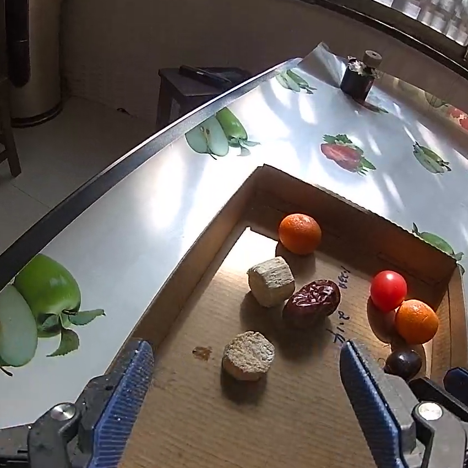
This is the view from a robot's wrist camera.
Horizontal move in the image needed to bring the pale cut block at [271, 281] to the red tomato at [387, 286]: right.
For horizontal centring in the image, the red date has to move to the left.
